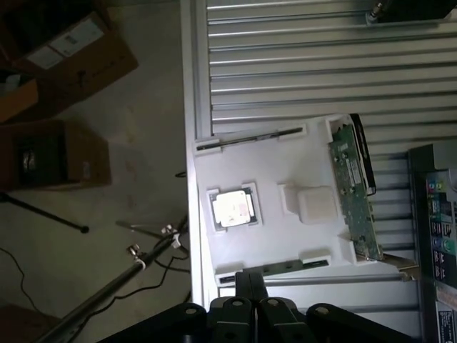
Question: Teleop here, how wide is the square silver processor chip near (232,206) so I can set the jaws? Reply in plain English.
Answer: I'd put it at 5.1 centimeters.

Question: how far is it the green expansion card near (355,207) to the square silver processor chip near (232,206)
Reply in plain English.
Answer: Somewhere around 14.5 centimeters.

Question: the depth at the square silver processor chip near (232,206)? Reply in plain English.
Answer: The depth is 35.9 centimeters.

Question: Depth estimate for the green expansion card near (355,207), please. Reply in plain English.
Answer: Looks like 31.6 centimeters.

